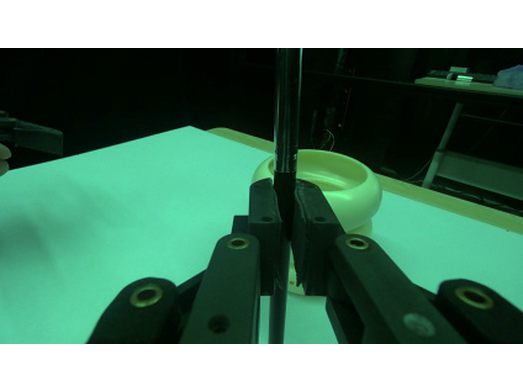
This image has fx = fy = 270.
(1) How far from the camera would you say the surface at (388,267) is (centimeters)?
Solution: 6.2 centimeters
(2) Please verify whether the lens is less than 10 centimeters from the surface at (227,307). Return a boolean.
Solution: True
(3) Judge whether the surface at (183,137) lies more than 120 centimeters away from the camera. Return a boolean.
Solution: False
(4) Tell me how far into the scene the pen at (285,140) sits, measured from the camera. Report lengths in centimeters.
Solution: 9.0 centimeters
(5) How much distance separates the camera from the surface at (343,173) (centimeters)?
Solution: 24.3 centimeters
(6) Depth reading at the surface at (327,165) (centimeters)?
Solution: 24.8 centimeters
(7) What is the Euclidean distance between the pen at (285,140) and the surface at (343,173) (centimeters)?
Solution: 16.6 centimeters
